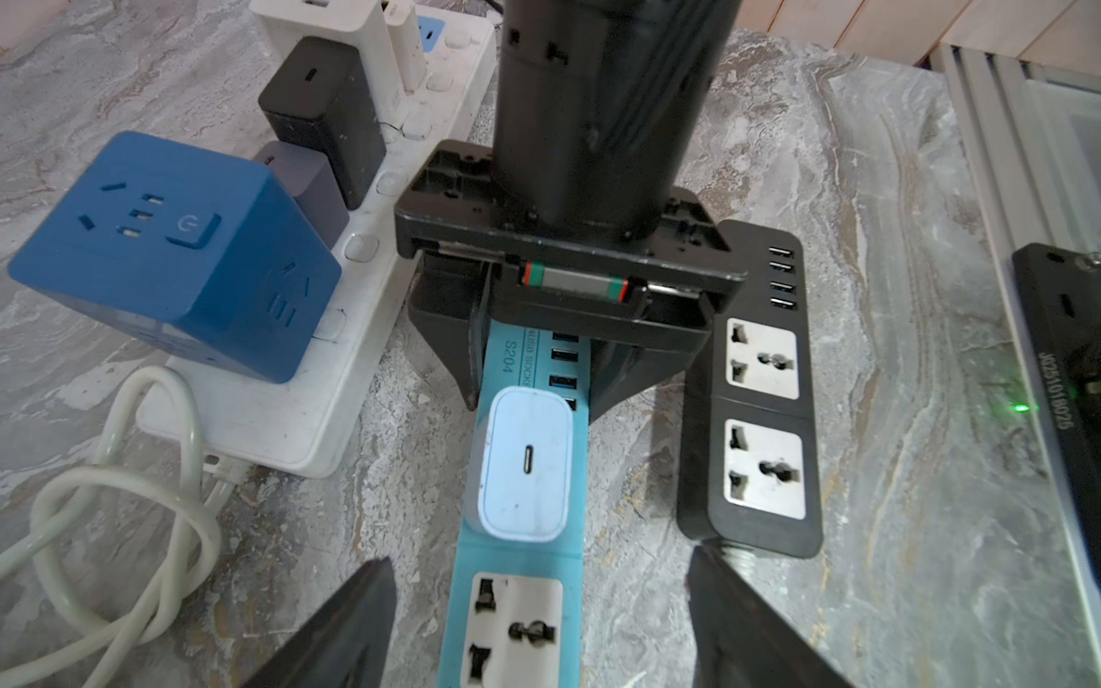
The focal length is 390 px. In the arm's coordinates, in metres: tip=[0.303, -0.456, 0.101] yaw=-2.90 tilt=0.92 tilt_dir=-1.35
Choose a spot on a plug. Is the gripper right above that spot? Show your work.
Plug: pixel (524, 465)
Spot straight below the gripper: (537, 564)
Gap right in the picture ≈ -0.004 m
Gap up in the picture ≈ 0.029 m
Picture right, in the arm's axes = (cos(yaw), sin(yaw)) = (cos(-2.90), sin(-2.90)) = (-0.971, -0.239)
Picture up, in the arm's axes = (-sin(yaw), cos(yaw)) = (0.239, -0.971)
Move = gap right × picture right + gap up × picture up = -0.004 × (-0.971, -0.239) + 0.029 × (0.239, -0.971) = (0.011, -0.027) m
Goal = tip + move = (0.303, -0.456) + (0.011, -0.027) = (0.314, -0.483) m
Distance to move = √(0.011² + (-0.027)²) = 0.029 m
Lined up (within 0.02 m)? 0.029 ≥ 0.02, so no
